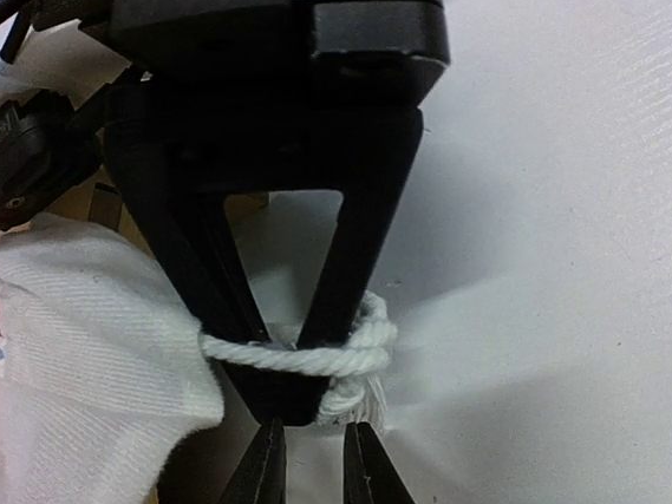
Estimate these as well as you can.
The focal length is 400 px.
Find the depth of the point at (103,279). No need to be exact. around 9 centimetres
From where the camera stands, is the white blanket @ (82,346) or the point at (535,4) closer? the white blanket @ (82,346)
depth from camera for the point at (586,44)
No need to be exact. around 10 centimetres
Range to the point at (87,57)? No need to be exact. around 8 centimetres
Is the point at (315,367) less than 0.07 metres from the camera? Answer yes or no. no
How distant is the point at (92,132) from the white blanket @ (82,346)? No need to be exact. around 6 centimetres
